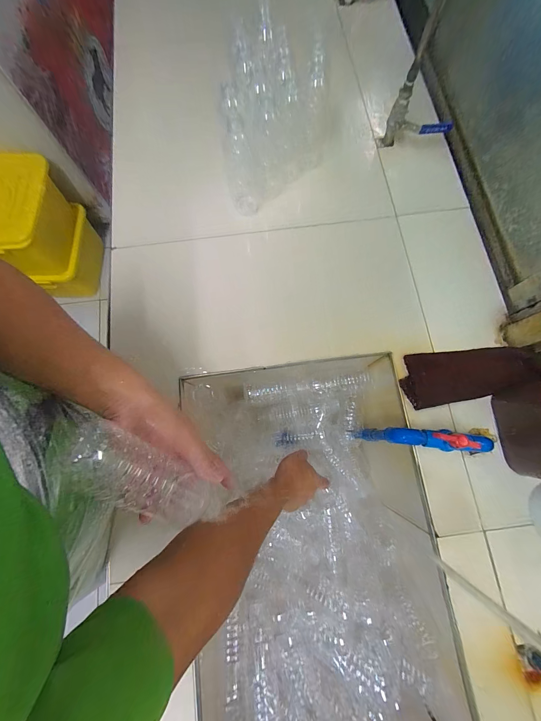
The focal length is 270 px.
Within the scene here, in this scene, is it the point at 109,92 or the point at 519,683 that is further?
the point at 109,92

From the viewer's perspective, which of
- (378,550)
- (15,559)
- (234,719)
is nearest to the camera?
(15,559)

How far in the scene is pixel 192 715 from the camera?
37.2 centimetres

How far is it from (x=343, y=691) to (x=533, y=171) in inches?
36.37

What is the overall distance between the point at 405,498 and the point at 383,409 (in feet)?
0.614

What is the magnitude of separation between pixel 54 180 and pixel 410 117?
124.4 centimetres

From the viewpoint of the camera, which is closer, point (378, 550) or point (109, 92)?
point (378, 550)

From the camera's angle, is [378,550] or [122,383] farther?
[378,550]

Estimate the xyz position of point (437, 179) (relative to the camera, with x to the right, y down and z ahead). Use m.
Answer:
(0.368, -0.400, 0.603)

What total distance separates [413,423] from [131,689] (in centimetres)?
46.3

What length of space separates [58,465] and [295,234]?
548 millimetres

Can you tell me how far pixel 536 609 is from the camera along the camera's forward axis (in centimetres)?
39.7

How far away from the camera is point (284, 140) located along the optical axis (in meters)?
0.526

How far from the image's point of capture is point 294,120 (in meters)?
0.499

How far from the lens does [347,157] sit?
24.44 inches

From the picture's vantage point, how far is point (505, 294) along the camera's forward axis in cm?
52.4

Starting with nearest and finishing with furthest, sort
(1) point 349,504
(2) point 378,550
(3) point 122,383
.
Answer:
1. (3) point 122,383
2. (2) point 378,550
3. (1) point 349,504

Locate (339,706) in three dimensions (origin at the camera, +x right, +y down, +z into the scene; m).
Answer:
(0.112, 0.565, 0.445)

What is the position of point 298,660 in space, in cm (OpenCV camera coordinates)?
(4.9, 52.2, 47.5)

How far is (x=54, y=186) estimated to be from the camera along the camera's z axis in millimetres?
1068

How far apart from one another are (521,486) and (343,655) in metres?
0.416

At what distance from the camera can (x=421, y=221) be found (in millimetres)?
570

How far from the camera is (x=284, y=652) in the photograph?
47.8 centimetres
